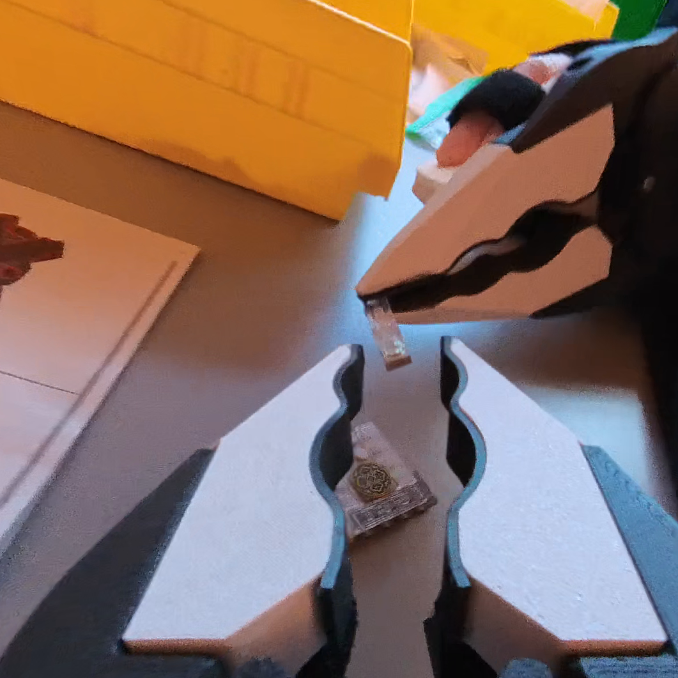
Pixel x=596, y=222 and the grey table located at x=257, y=297: distance? (Unit: mm) Format: JSON
=> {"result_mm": 151}
Nearer to camera: pixel x=551, y=552, or the grey table located at x=257, y=297? Format: JSON
=> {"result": "pixel x=551, y=552"}
Please determine how far apart pixel x=159, y=205 and pixel x=16, y=492 are. (Unit: mm) Format: JSON
=> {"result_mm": 160}
How far is it from pixel x=545, y=199 over to pixel x=551, y=552? (Unit: mm) Format: JSON
=> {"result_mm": 135}
distance camera pixel x=471, y=365
(Unit: mm) Format: JSON
=> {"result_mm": 117}
Compute the depth of pixel x=545, y=199 in camera coordinates. (Unit: mm) Format: JSON
=> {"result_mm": 171}
